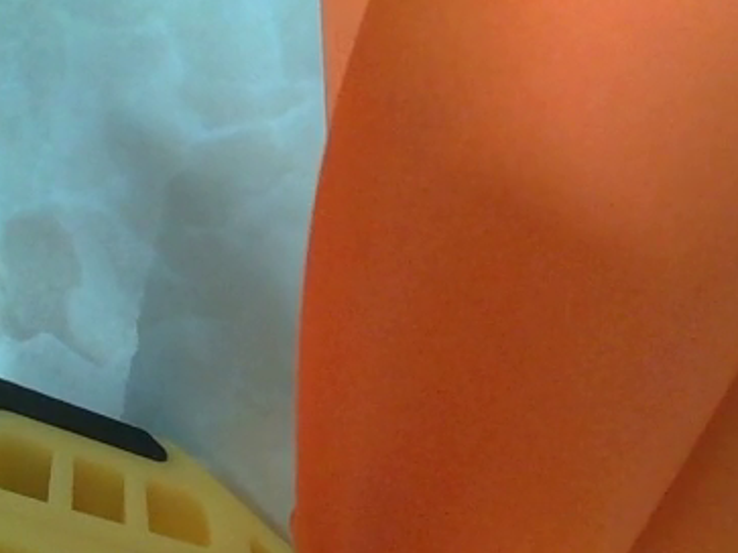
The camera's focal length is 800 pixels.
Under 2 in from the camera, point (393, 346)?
no
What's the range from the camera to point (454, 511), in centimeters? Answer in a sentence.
Point (454, 511) has a depth from the camera of 9.4 cm.
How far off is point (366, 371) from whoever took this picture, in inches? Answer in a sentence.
In this image, the depth of point (366, 371) is roughly 3.7 in.
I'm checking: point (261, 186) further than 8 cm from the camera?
yes
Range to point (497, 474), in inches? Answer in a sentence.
Point (497, 474) is at a depth of 3.6 in.
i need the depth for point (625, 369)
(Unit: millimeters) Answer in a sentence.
The camera sees point (625, 369) at a depth of 81 mm.
